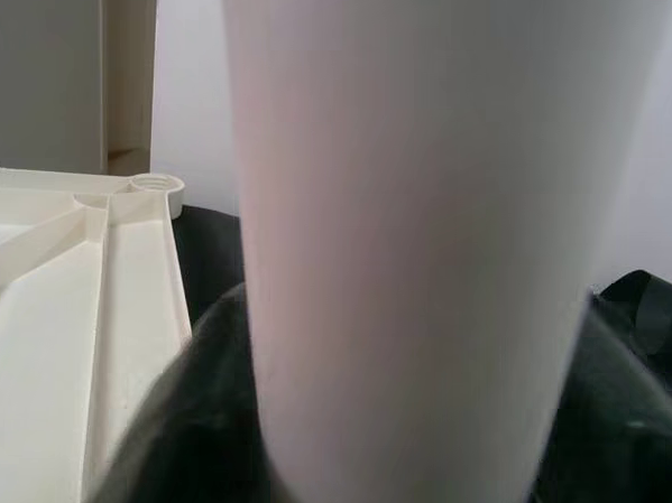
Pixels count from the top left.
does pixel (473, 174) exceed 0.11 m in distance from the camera no
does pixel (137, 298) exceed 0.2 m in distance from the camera yes
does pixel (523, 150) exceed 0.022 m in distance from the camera yes
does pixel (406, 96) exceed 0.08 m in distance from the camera no
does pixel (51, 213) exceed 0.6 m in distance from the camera no
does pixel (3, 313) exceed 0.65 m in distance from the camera no
